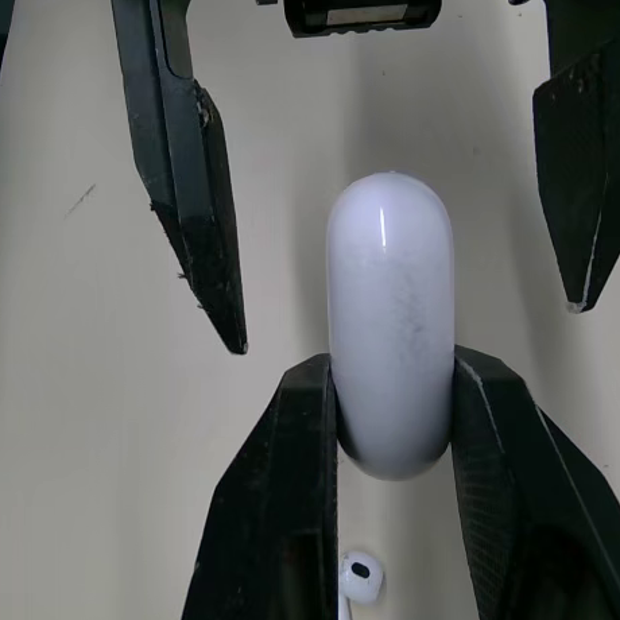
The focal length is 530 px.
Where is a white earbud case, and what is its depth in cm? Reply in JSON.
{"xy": [392, 314], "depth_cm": 7.8}
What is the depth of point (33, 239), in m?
0.22
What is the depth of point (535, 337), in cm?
20.2
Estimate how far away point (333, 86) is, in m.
0.23
